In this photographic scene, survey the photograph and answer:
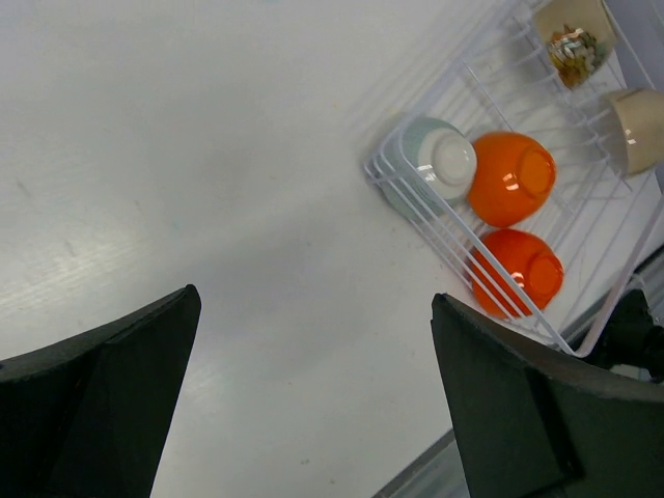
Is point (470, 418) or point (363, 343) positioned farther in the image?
point (363, 343)

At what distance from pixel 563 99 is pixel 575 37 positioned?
15.3 centimetres

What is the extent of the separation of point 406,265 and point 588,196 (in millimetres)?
332

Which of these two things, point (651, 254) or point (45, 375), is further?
point (651, 254)

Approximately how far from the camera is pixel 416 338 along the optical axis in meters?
0.47

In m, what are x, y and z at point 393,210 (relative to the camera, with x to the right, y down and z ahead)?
(0.072, -0.047, 0.461)

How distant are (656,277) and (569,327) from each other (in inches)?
8.59

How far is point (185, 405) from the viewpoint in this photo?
1.208ft

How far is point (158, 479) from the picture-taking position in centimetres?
35.8

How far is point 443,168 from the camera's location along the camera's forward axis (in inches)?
15.48

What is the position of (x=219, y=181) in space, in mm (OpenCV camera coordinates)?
(-105, -67, 384)

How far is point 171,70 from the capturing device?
36.9 cm

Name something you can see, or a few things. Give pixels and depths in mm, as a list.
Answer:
- rack (612, 239): 615 mm

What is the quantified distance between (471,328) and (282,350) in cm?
32.0

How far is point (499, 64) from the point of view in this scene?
0.53 m

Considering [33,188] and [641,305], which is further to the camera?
[641,305]

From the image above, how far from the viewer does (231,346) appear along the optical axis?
386 mm

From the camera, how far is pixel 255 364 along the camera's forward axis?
0.40 metres
